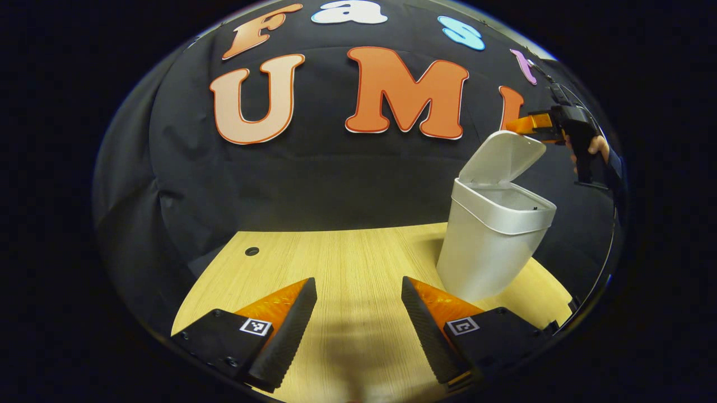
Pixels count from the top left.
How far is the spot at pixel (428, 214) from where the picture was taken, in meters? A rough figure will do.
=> 0.61 meters
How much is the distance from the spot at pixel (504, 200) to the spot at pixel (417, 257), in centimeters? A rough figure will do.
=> 32 centimeters
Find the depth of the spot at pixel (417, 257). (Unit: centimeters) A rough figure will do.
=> 49 centimeters
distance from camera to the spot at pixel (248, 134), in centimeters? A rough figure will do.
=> 40 centimeters
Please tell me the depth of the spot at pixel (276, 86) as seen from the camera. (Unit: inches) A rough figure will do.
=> 13 inches
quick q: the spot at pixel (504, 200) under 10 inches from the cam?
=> no
